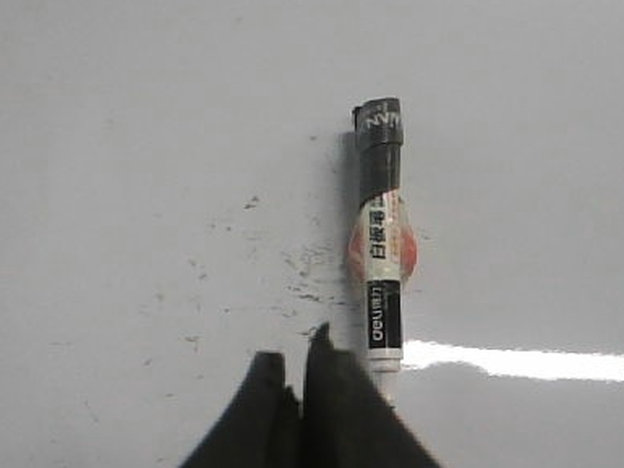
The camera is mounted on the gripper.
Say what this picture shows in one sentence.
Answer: A marker with a dark cap and Chinese writing on its label is seen against a pale, smudged surface, with dark gripper fingers at the bottom of the view.
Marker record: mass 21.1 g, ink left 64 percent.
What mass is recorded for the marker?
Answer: The marker's recorded mass is 21.1 g.
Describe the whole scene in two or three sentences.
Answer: A pen with a dark cap and a black and white label is seen against a light grey surface scattered with small dark marks, with something round and reddish-orange showing behind its middle. A bright streak of reflected light runs off to the right near the pen's lower end. The blurry dark tips of a gripper stick up from the bottom edge.
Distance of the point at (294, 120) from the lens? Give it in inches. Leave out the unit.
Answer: 14.5
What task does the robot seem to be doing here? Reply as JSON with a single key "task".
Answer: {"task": "reaching for or handling a marker"}
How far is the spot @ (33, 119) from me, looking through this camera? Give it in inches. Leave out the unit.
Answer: 14.6
